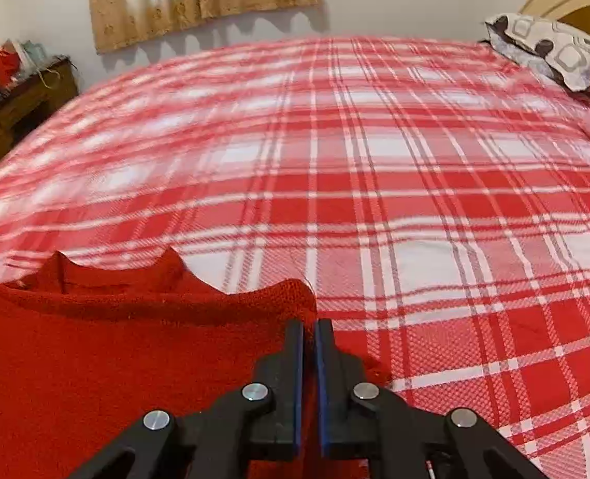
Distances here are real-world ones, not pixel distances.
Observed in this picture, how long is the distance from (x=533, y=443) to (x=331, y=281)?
163 mm

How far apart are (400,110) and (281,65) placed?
1.276 ft

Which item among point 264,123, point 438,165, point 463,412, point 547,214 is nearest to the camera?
point 463,412

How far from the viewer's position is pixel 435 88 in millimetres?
449

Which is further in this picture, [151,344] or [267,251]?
[267,251]

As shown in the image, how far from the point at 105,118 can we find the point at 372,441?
2.453 ft

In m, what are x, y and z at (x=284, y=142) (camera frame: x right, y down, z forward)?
(-0.012, -0.109, 0.345)

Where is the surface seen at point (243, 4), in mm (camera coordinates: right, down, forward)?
(-302, -1340, 1422)

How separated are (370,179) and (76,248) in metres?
0.30

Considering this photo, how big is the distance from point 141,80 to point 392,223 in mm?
932

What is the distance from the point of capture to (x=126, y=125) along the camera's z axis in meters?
0.50

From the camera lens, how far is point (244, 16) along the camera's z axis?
4.977ft

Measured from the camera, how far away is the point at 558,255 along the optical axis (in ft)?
0.61

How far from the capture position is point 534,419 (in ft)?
0.37

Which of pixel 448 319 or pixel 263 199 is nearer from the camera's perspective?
pixel 448 319

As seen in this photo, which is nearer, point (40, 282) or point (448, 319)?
point (448, 319)

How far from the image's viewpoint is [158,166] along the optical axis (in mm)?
354

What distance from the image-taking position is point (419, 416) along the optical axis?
6.5 centimetres

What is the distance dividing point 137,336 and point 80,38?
2.44m

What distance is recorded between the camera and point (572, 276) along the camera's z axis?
0.17m

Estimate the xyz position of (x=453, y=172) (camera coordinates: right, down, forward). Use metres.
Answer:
(0.153, -0.065, 0.274)

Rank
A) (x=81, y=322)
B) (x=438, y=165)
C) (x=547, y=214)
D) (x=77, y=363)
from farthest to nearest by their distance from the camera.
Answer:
(x=438, y=165) > (x=547, y=214) > (x=81, y=322) > (x=77, y=363)

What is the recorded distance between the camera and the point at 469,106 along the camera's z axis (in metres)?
0.39
